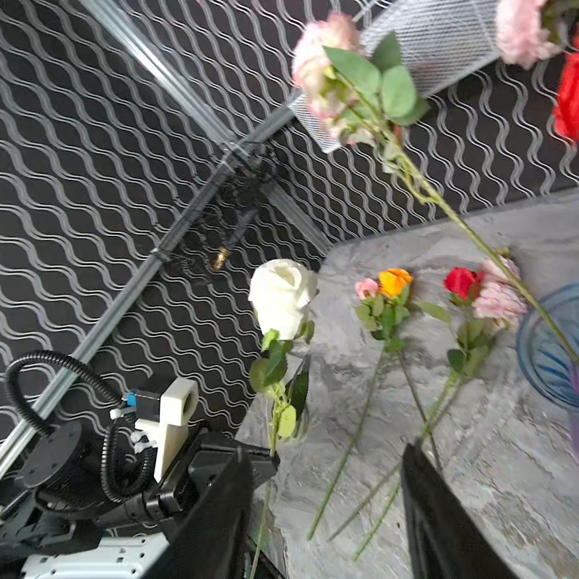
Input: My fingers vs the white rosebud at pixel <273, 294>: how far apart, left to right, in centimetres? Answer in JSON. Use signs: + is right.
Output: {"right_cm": -4.1}
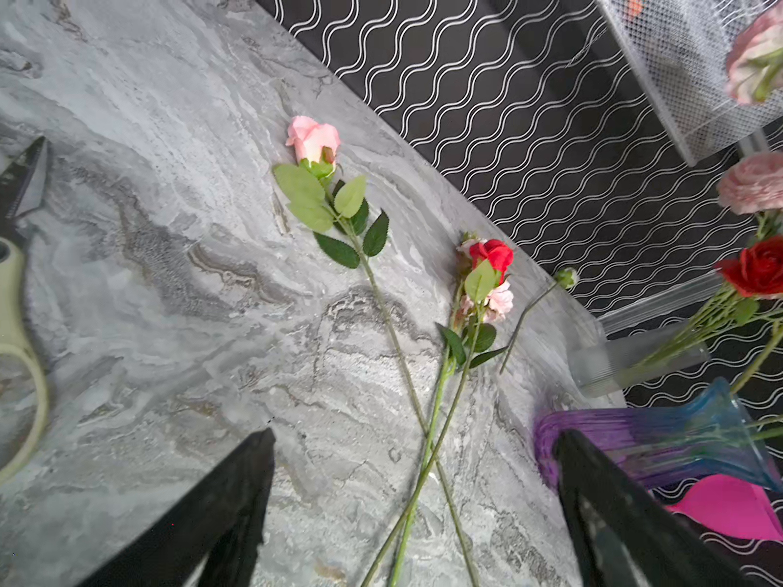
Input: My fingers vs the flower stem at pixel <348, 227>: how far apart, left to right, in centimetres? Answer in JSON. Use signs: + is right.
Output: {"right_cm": -7.1}
